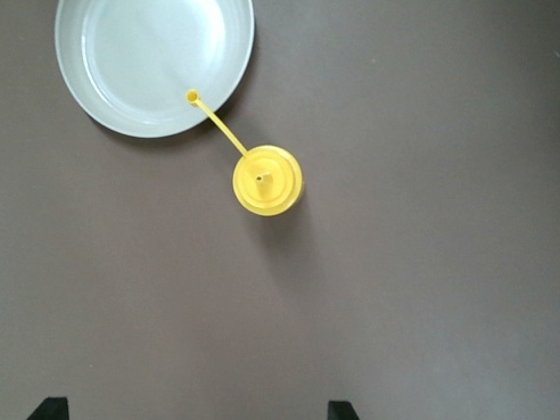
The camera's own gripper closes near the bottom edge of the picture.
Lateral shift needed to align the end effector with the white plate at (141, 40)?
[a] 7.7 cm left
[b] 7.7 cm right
a

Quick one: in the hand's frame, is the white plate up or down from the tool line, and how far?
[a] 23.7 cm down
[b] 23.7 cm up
b

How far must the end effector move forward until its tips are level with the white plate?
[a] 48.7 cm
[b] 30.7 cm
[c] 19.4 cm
b

